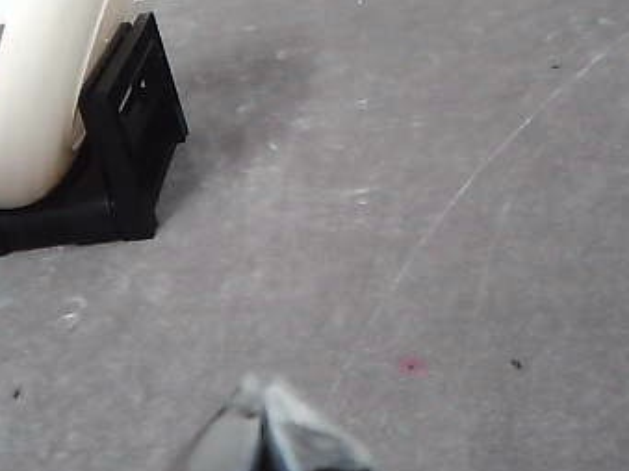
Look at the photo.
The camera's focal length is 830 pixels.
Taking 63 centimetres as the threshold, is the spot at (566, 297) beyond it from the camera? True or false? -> False.
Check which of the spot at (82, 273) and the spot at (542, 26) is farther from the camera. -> The spot at (542, 26).
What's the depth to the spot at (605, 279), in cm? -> Approx. 33.6 centimetres.
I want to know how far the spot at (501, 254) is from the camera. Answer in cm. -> Approx. 36.1 centimetres.
